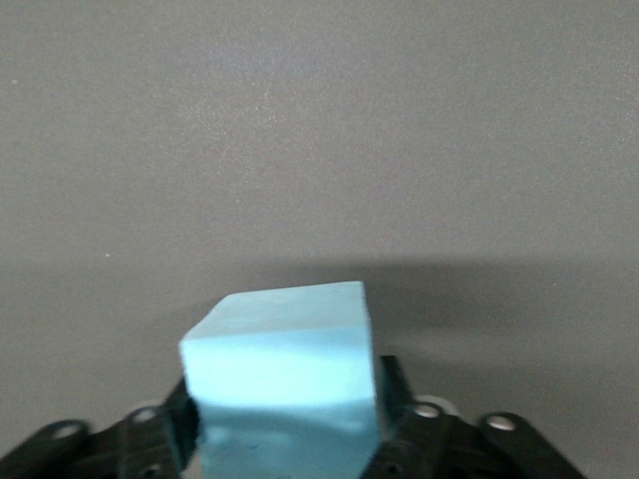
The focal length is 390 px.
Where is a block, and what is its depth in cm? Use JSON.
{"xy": [278, 359], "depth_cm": 11.6}
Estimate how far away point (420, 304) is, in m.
0.175
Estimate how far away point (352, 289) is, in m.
0.159
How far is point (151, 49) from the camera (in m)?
0.168
